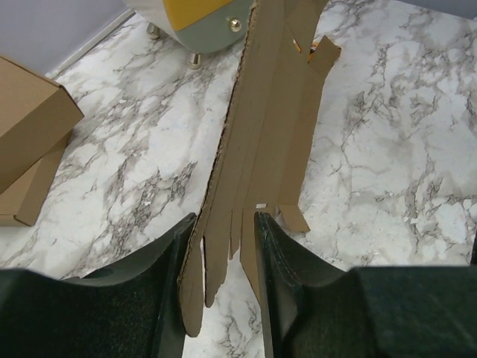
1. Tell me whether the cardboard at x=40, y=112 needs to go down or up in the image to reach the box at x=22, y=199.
down
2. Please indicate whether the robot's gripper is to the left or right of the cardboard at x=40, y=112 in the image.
right
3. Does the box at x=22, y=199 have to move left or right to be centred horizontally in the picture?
right
